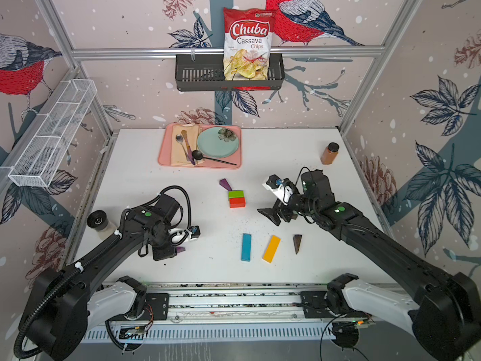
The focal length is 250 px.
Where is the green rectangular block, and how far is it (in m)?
(231, 194), 0.983 m
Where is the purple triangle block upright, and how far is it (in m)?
(223, 182), 1.006 m
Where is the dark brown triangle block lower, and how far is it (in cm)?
(297, 238), 85.9 cm
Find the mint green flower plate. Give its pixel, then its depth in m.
(218, 142), 1.165 m
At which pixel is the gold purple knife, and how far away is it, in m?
(183, 131), 1.216 m
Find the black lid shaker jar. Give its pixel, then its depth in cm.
(100, 221), 81.0 cm
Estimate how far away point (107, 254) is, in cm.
48.5
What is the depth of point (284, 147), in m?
1.15
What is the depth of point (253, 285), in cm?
80.8
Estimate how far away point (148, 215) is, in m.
0.60
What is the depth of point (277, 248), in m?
0.86
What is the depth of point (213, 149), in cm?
112.1
